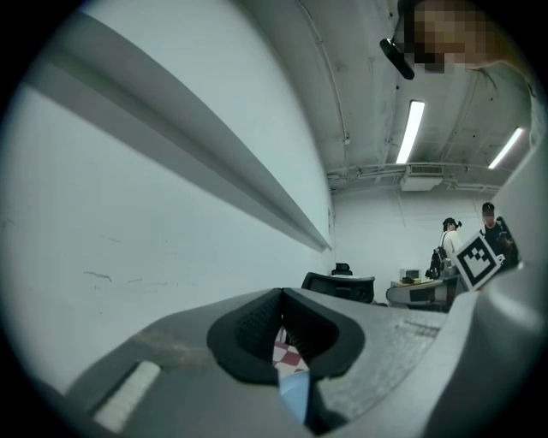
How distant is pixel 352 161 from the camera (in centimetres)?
238.6

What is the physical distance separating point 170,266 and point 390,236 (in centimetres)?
353.6

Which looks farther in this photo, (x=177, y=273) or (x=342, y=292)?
(x=342, y=292)

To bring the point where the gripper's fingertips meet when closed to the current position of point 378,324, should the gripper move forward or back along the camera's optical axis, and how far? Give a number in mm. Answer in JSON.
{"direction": "back", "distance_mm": 69}

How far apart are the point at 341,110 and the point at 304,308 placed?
2.072 metres

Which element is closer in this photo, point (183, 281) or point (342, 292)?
point (183, 281)

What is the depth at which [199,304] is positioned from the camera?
1.261 ft

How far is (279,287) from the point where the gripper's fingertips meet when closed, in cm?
91.0

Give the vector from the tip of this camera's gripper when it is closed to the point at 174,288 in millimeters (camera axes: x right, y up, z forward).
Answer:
(-331, -160, 209)

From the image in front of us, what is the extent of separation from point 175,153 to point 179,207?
7.30 inches

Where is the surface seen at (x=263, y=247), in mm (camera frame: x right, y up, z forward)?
(-78, -158, 768)

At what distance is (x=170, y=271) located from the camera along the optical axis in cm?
32.0

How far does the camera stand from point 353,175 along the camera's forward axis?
102.17 inches

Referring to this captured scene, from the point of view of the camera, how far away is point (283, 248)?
101.2 cm

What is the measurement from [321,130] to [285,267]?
208.4cm

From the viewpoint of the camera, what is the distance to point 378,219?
2.570 m

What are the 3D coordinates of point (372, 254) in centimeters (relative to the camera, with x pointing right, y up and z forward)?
(212.7, -73.4, 244.3)

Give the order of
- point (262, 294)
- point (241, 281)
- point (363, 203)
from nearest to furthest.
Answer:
point (262, 294), point (241, 281), point (363, 203)

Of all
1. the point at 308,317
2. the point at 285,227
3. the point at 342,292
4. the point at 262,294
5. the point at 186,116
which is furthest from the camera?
the point at 285,227

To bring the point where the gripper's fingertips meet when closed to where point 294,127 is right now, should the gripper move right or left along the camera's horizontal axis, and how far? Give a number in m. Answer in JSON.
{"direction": "right", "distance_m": 0.142}

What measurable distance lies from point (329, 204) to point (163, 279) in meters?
2.818

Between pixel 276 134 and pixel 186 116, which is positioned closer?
pixel 186 116

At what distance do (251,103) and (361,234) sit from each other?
3.171 metres

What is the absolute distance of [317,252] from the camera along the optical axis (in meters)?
2.091

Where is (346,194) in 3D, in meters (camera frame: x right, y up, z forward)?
(1.852, 0.715, 3.135)

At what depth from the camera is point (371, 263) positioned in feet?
7.867

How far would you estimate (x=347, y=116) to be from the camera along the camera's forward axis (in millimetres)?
1551
